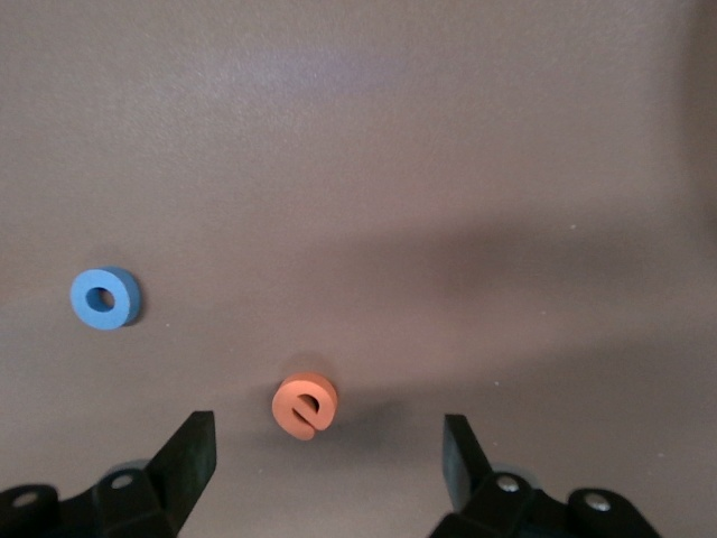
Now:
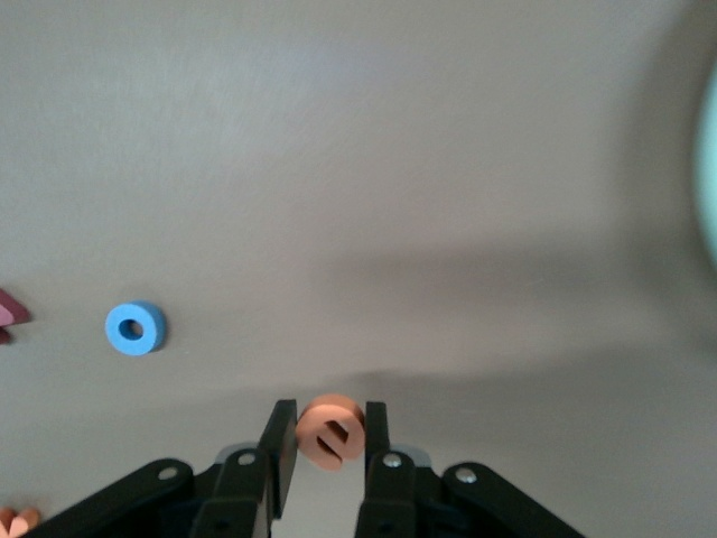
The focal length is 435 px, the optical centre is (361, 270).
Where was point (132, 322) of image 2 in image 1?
[103, 290]
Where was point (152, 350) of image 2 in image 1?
[125, 324]
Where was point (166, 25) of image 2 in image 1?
out of view
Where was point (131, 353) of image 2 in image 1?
[100, 327]
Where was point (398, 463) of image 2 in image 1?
on the gripper
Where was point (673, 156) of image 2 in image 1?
out of view
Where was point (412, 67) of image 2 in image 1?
out of view
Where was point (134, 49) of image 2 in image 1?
out of view
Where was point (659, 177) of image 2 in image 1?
out of view
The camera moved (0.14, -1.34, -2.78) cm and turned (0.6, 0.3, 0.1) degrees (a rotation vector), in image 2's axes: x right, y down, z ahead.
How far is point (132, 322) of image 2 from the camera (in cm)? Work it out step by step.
In image 1: (103, 290)
Lens distortion: small
With the camera's turn undone = (103, 290) rotated by (-0.6, -0.3, -0.1) degrees = (100, 295)
Parallax in x = 100 − 132 = -32 px
Pixels from centre = 100 − 361 = -261 px
Depth = (focal length × move right − pixels from centre × move ahead) ÷ parallax = (435 × 0.14 − (-261) × (-2.78)) ÷ (-32) = (60.9 − 725.58) ÷ (-32) = -664.68 ÷ (-32) = 20.8 cm
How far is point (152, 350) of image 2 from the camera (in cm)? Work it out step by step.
In image 1: (125, 324)
Lens distortion: small
With the camera's turn undone = (125, 324) rotated by (-0.6, -0.3, -0.1) degrees = (122, 329)
Parallax in x = 122 − 152 = -30 px
Pixels from centre = 122 − 361 = -239 px
Depth = (focal length × move right − pixels from centre × move ahead) ÷ parallax = (435 × 0.14 − (-239) × (-2.78)) ÷ (-30) = (60.9 − 664.42) ÷ (-30) = -603.52 ÷ (-30) = 20.1 cm
